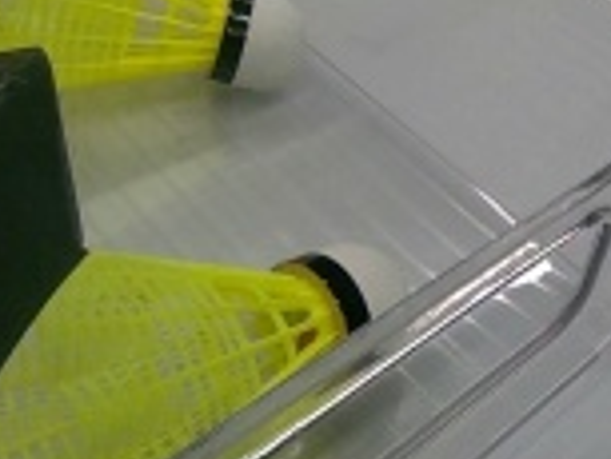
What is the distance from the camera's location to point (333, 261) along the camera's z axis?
171 millimetres

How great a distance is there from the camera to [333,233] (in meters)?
0.217

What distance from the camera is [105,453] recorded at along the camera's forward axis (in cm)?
15.7

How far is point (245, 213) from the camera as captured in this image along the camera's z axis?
220 millimetres

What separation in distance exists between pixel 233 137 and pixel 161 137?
18 mm

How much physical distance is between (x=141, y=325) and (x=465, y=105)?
0.099m

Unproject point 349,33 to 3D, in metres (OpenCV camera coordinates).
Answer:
(0.013, -0.056, 0.245)

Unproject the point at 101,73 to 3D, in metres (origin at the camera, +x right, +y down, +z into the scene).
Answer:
(-0.050, -0.040, 0.228)

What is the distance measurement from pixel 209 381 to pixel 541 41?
9.5cm

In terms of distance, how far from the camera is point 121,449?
0.156m

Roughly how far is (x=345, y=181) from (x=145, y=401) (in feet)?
0.294

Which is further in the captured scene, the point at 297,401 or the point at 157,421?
the point at 157,421

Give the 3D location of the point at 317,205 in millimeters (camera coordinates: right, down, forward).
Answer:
(4, -6, 222)

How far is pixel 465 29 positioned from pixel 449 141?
0.132 feet

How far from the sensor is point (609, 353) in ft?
0.628

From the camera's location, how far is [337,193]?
22.5 cm

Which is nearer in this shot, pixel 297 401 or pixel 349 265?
pixel 297 401

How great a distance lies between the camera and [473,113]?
0.213 meters

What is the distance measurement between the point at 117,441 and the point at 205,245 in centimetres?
6.6

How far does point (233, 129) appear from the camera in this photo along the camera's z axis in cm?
24.1
